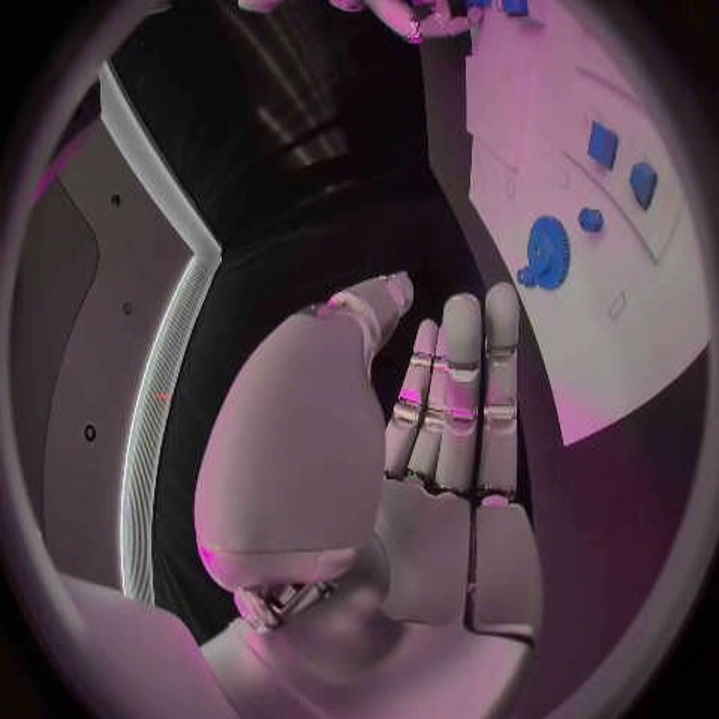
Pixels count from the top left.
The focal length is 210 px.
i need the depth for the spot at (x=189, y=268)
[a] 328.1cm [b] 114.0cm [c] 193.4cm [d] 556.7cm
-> [b] 114.0cm
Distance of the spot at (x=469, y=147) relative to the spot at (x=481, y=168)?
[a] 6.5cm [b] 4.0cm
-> [a] 6.5cm
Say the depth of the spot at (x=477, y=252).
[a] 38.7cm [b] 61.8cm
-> [a] 38.7cm
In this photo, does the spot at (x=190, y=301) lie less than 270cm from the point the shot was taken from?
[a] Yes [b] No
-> [a] Yes
